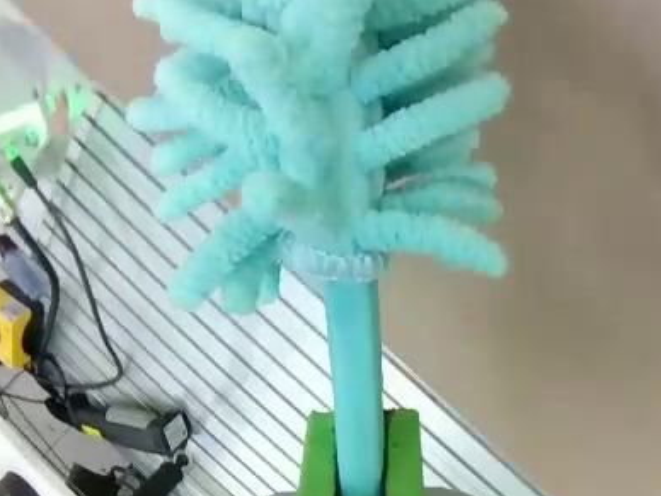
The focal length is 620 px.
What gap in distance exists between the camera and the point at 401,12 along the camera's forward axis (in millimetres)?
87

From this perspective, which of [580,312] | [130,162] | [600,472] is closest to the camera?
[580,312]

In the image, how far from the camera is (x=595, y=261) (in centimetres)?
27.4

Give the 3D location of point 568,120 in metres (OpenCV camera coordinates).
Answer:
(0.105, -0.058, 0.258)

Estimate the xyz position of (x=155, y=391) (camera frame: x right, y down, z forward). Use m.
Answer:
(-0.197, 0.159, 0.661)

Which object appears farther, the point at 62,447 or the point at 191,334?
the point at 62,447

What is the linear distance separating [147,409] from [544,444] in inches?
19.31

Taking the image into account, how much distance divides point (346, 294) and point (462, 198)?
0.026m

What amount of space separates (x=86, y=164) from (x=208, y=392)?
0.876 feet

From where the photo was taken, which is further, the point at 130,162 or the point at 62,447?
the point at 62,447

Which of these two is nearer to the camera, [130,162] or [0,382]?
[130,162]

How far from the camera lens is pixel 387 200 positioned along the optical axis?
0.323 ft

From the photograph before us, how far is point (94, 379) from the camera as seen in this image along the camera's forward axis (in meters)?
0.697

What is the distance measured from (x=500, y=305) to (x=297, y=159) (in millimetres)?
237

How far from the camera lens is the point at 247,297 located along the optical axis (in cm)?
10.9

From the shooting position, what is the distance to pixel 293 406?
587mm

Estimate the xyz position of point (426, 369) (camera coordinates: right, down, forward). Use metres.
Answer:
(0.053, 0.067, 0.334)

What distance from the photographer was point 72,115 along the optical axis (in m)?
0.561

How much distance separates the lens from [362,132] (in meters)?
0.092

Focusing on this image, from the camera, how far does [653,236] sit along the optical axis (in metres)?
0.258

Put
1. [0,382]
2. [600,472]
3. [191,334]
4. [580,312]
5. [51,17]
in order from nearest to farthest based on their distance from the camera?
[580,312], [600,472], [51,17], [191,334], [0,382]

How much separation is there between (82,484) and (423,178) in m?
0.739

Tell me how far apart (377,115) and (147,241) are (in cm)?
52.4
